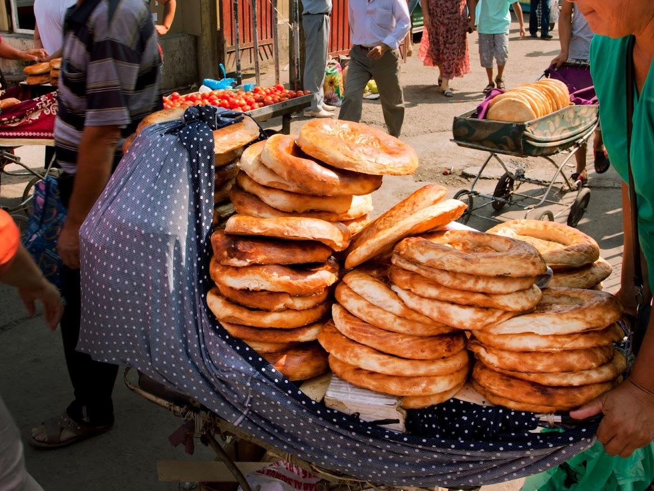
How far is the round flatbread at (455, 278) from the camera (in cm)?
169.7
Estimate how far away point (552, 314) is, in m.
1.686
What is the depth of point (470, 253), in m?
1.714
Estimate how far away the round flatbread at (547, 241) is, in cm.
221.3
